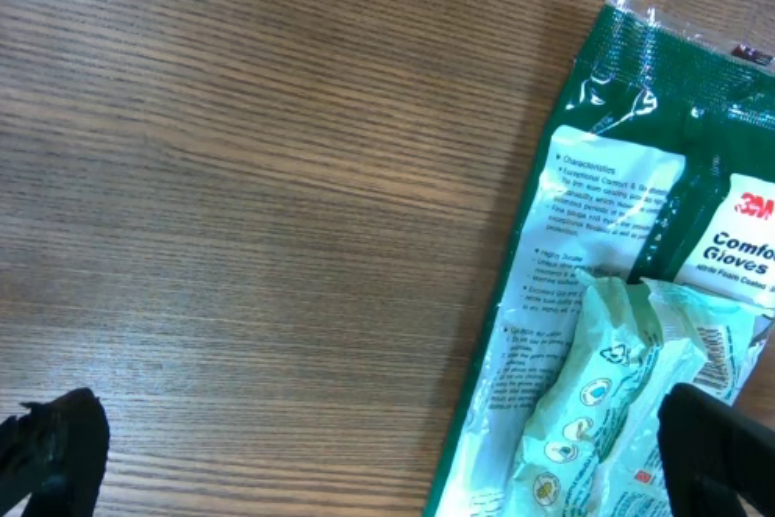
With the gripper as reference, the package at (708, 156) sits to the right.
In camera coordinates, the package at (708, 156) has a depth of 18.5 centimetres.
